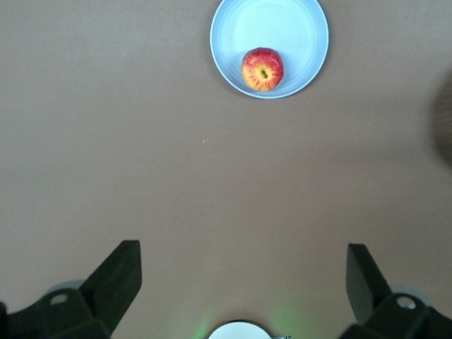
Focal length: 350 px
Input: Would the apple overhang the gripper less than the blue plate at (270, 11) does?
Output: yes
Input: If you moved each item into the custom-cut foam slot meant for the other, which would refuse to go in, the blue plate at (270, 11) or the apple?
Output: the blue plate
